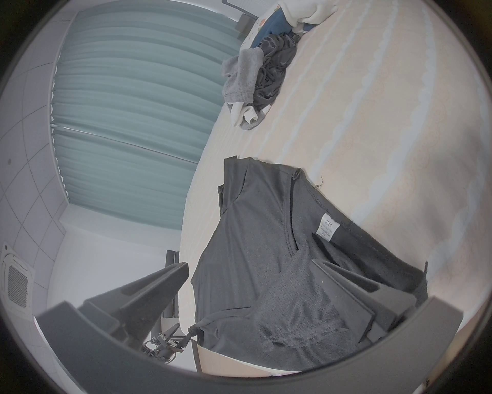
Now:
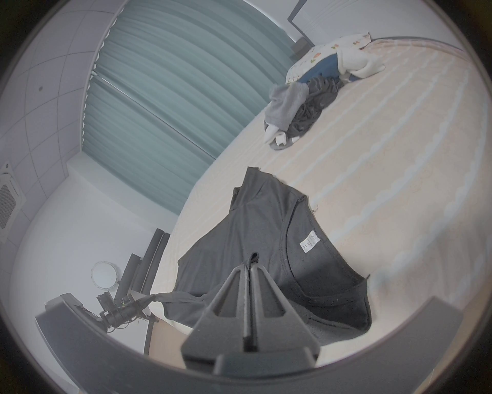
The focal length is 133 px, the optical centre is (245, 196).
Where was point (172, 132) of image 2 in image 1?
[147, 152]
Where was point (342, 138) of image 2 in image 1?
[321, 85]
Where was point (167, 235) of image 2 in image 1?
[178, 254]
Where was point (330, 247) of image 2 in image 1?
[359, 234]
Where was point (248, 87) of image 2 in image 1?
[205, 81]
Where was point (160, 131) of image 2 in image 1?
[135, 156]
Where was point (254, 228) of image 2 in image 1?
[250, 228]
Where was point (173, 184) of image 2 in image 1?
[167, 203]
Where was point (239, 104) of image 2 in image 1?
[202, 100]
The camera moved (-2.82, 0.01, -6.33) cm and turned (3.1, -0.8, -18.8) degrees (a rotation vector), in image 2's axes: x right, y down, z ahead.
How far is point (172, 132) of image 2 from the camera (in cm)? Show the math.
Same point in image 1: (147, 152)
Lens distortion: too large to triangulate
Depth ≈ 155.4 cm
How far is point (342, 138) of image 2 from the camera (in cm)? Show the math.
Same point in image 1: (321, 85)
Lens distortion: too large to triangulate
Depth ≈ 22.7 cm
